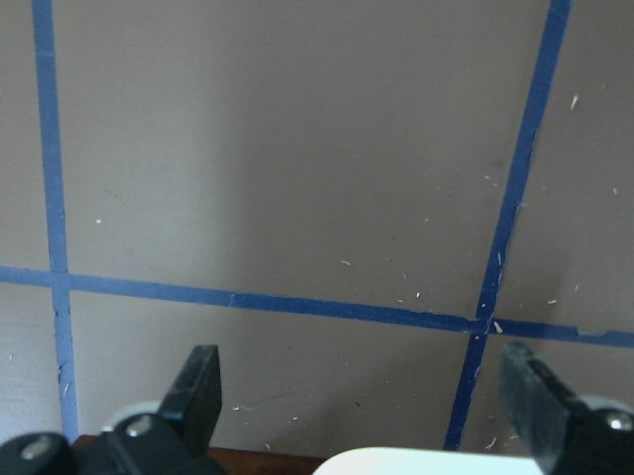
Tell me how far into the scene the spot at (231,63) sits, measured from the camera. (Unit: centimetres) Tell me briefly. Roughly 22.3 centimeters.
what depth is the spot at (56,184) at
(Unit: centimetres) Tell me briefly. Around 24.4 centimeters.
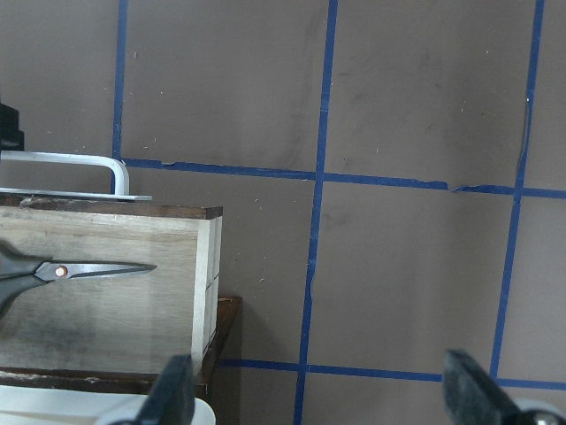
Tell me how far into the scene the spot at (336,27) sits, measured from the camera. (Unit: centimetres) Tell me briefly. Roughly 47.5 centimeters.
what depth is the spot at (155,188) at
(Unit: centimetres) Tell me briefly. Around 49.6 centimeters.
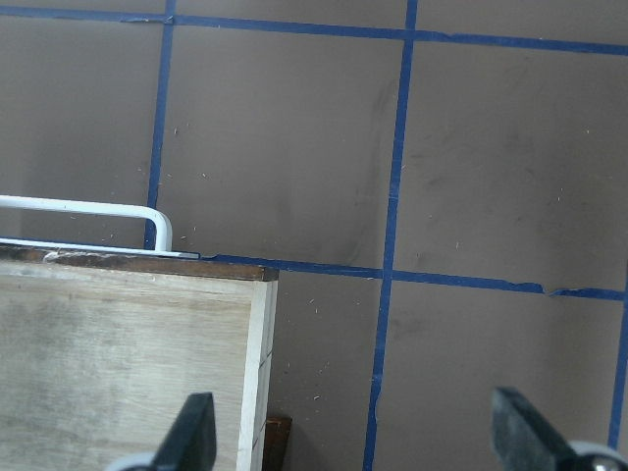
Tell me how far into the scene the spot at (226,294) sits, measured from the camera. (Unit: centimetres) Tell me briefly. Roughly 34.3 centimeters.
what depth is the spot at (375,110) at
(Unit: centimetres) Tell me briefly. Around 45.5 centimeters.
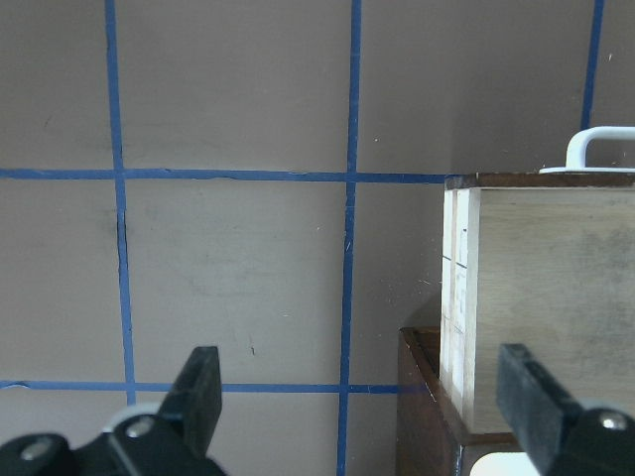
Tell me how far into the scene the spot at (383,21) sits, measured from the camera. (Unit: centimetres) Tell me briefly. Roughly 45.5 centimeters.
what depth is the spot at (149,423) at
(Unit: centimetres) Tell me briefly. Around 10.0 centimeters.
